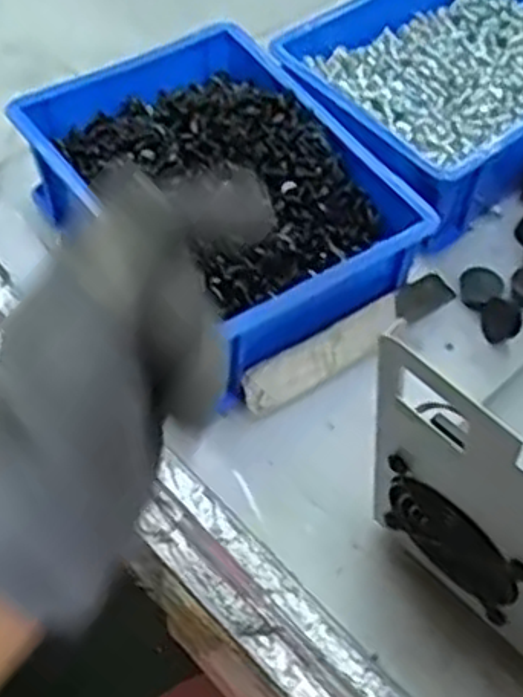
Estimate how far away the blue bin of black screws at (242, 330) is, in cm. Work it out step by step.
Edge pixels: (90, 73), (329, 328)
Real size ~ 18.8 cm
Size in the image = sqrt((329 - 90)**2 + (328 - 73)**2) = 349 px
Focal length ~ 930 px
Depth = focal length * real size / size in the image = 930 * 18.8 / 349 = 50.1 cm
